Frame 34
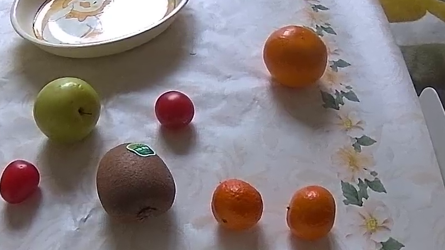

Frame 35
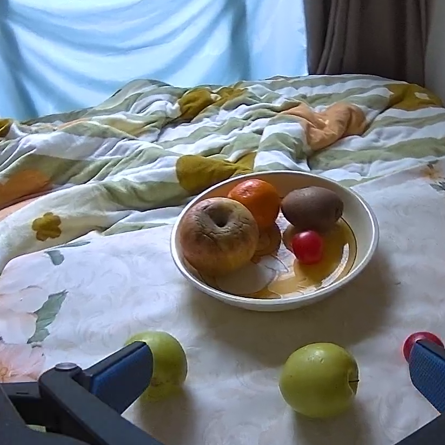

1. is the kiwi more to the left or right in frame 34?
Left
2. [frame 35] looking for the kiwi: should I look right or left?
Right
